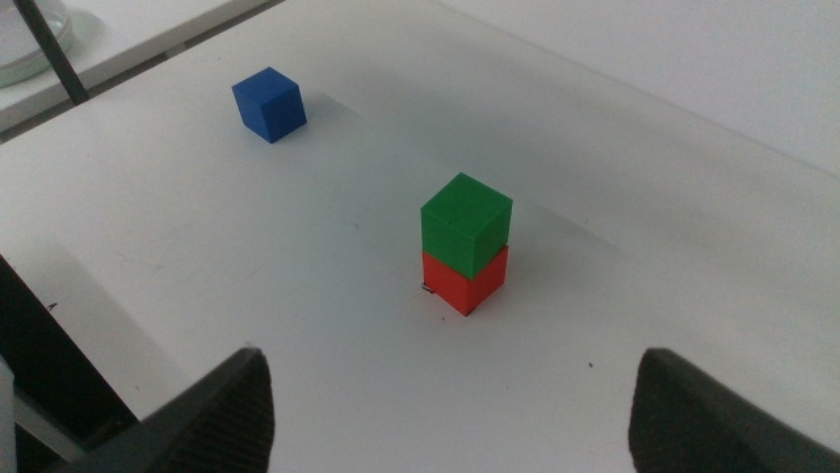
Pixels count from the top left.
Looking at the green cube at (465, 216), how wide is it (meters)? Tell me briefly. The green cube at (465, 216) has a width of 0.067 m.
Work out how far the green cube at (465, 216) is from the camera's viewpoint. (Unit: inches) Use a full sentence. The green cube at (465, 216) lies at roughly 16.9 in from the camera.
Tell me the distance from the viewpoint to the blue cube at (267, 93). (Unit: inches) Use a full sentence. The blue cube at (267, 93) has a depth from the camera of 24.0 in.
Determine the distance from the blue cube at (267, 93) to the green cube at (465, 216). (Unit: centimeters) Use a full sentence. Measured point to point, the blue cube at (267, 93) and the green cube at (465, 216) are 29.4 cm apart.
